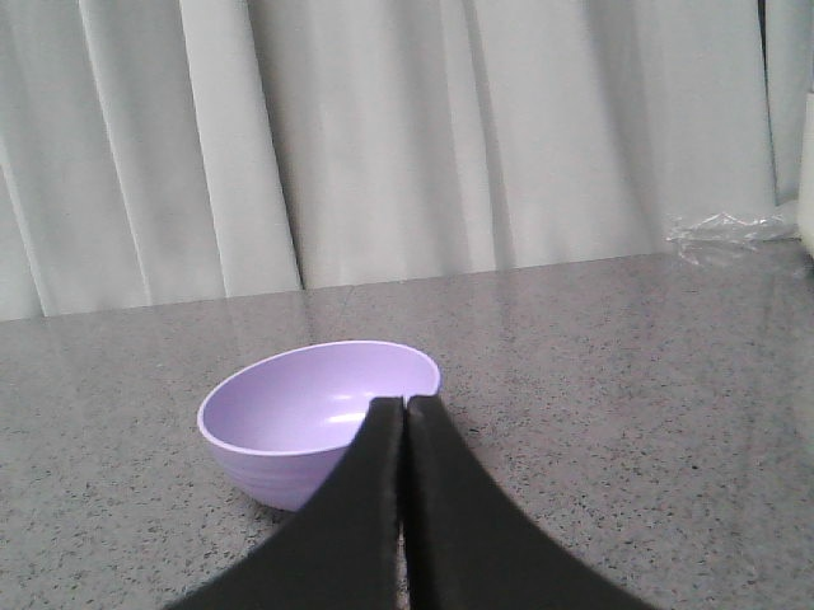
- the bowl distance from viewpoint: 388 millimetres
- gripper lateral delta to the bowl: left 76 millimetres
